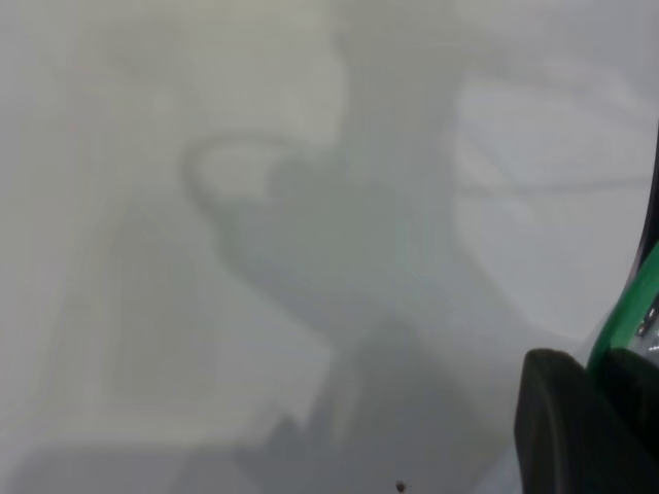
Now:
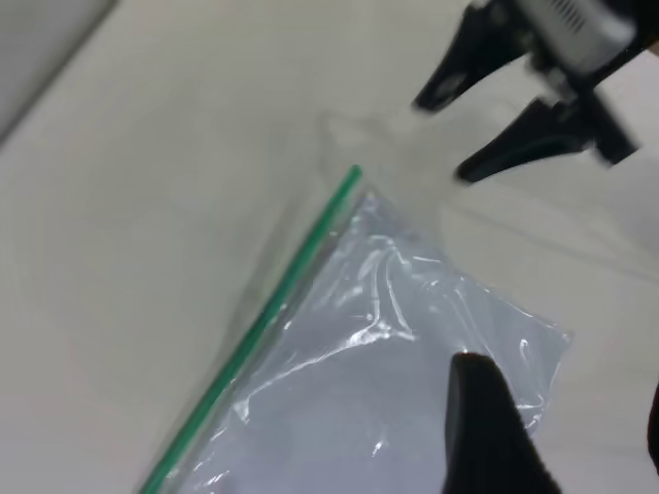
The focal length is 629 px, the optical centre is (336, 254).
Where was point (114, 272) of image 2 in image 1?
out of view
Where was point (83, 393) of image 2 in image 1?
out of view
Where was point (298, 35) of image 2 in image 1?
out of view
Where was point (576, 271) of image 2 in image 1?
[613, 139]
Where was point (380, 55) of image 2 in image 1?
out of view
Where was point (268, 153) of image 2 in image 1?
[43, 77]
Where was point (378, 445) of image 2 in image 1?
out of view
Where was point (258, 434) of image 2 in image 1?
out of view
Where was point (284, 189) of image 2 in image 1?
[95, 137]
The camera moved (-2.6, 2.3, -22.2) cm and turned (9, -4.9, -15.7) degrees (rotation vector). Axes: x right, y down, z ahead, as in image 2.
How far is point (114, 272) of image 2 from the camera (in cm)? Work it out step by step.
In image 1: out of view, so can't triangulate
Depth ≈ 43.7 cm
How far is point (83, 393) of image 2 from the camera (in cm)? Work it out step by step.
In image 1: out of view, so can't triangulate
Depth ≈ 40.6 cm
